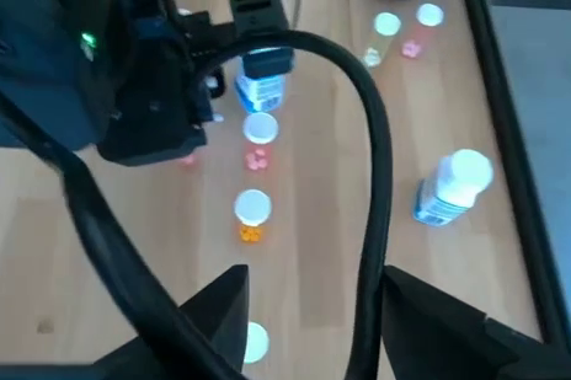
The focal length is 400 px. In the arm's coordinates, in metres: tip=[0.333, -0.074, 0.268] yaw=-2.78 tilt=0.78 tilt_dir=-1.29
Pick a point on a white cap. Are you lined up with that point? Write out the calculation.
White cap: pixel (251, 212)
Where the gripper would land if it went straight down: (262, 351)
Offset right in the picture: about -0.011 m
Offset up in the picture: about 0.099 m
Picture right, in the arm's axes = (cos(yaw), sin(yaw)) = (cos(-2.78), sin(-2.78)) = (-0.935, -0.354)
Picture up, in the arm's axes = (-sin(yaw), cos(yaw)) = (0.354, -0.935)
Move = offset right * picture right + offset up * picture up = -0.011 * (-0.935, -0.354) + 0.099 * (0.354, -0.935) = (0.045, -0.089) m
Goal = tip + move = (0.333, -0.074) + (0.045, -0.089) = (0.378, -0.163) m
Distance to move = sqrt(0.045^2 + (-0.089)^2) = 0.100 m
Lined up (within 0.02 m)? 0.100 >= 0.02, so no
